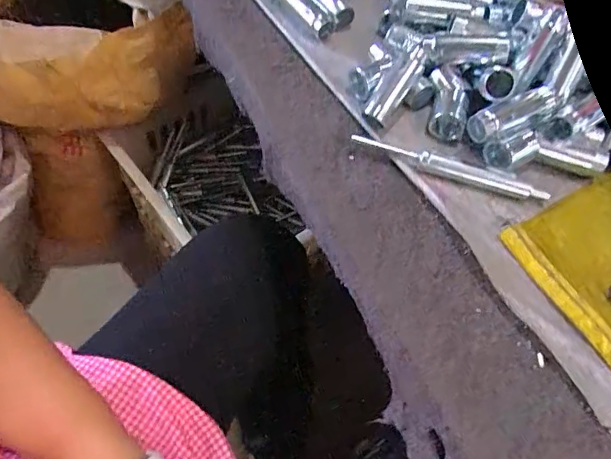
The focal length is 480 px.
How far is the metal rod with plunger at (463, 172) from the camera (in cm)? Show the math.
Edge pixels: (351, 140), (551, 197)
Actual size ≈ 16.3 cm
Apparent size = √((551 − 351)² + (197 − 140)²) = 208 px
Depth = focal length × actual size ÷ apparent size = 480 × 16.3 ÷ 208 = 37.6 cm
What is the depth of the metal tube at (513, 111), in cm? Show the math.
Edge pixels: (467, 133), (555, 94)
Actual size ≈ 7.6 cm
Apparent size = √((555 − 467)² + (133 − 94)²) = 96 px
Depth = focal length × actual size ÷ apparent size = 480 × 7.6 ÷ 96 = 38.0 cm
